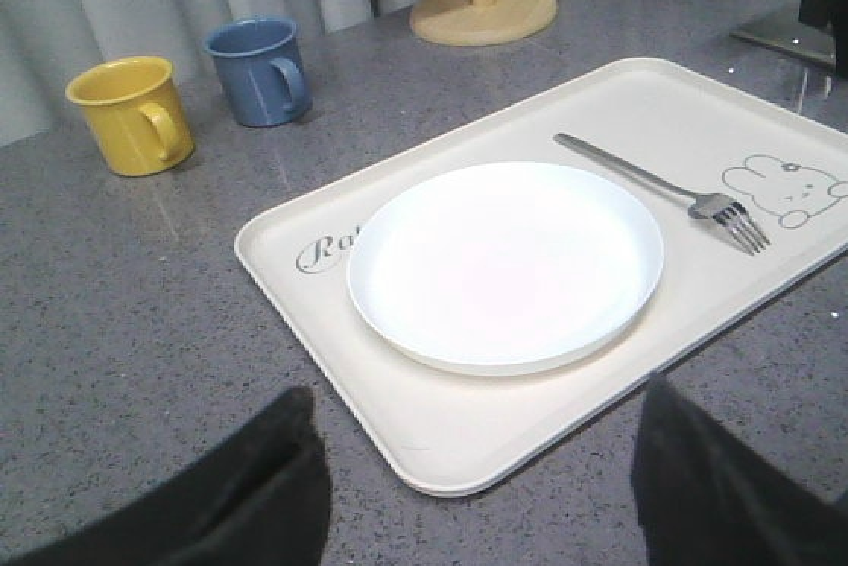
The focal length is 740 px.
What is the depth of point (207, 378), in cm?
41.0
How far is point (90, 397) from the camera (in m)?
0.407
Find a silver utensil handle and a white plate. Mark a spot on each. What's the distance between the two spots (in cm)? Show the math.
Silver utensil handle: pixel (569, 140), depth ≈ 55.6 cm
White plate: pixel (502, 267), depth ≈ 44.9 cm
Gap across the image ≈ 10.8 cm
Depth gap = 55.6 - 44.9 = 10.7 cm
Distance = sqrt(gap across the image^2 + depth gap^2) = sqrt(10.8^2 + 10.7^2) = 15.2 cm
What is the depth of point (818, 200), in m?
0.473
